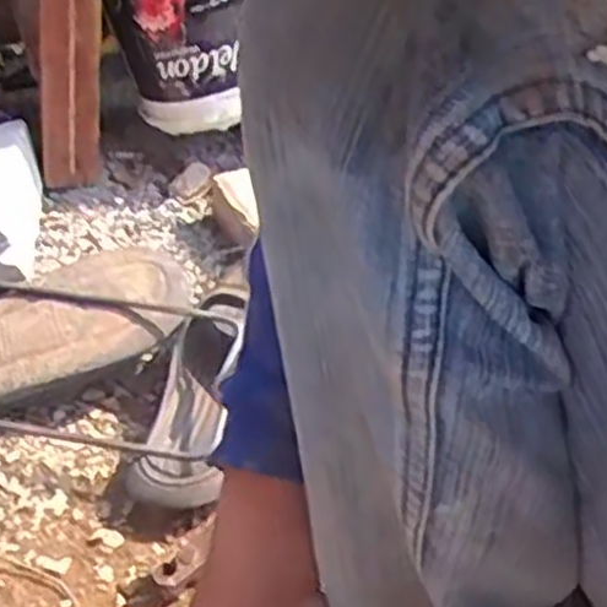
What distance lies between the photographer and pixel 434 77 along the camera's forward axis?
0.197 metres

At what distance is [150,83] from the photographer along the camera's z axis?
3.136 feet

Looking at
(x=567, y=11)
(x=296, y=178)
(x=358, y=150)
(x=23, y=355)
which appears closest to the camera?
(x=567, y=11)

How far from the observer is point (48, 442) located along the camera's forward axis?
683mm

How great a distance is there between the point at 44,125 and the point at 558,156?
823 mm

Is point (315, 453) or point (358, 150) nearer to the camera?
point (358, 150)

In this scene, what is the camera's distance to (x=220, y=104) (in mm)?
929

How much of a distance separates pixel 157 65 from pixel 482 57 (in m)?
0.766

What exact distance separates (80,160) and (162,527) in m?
0.489

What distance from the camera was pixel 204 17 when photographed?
2.903 ft

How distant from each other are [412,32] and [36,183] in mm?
836

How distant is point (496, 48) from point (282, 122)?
0.206 feet

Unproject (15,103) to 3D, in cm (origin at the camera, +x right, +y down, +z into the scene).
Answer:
(-42.5, -29.5, 129.4)

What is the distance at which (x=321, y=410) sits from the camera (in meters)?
0.307

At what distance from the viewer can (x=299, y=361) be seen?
29.9cm

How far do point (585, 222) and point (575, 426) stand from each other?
0.083 m

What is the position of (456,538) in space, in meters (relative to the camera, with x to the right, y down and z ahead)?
(0.050, 0.077, 0.285)

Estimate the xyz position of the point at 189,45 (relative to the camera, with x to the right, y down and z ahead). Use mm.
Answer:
(-118, -268, 905)

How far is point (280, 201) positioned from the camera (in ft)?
0.841

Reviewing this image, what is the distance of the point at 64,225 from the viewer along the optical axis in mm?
921

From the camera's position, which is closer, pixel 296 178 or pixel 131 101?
pixel 296 178

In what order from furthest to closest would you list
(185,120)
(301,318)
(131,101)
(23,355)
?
(131,101), (185,120), (23,355), (301,318)

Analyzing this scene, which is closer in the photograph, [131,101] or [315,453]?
[315,453]
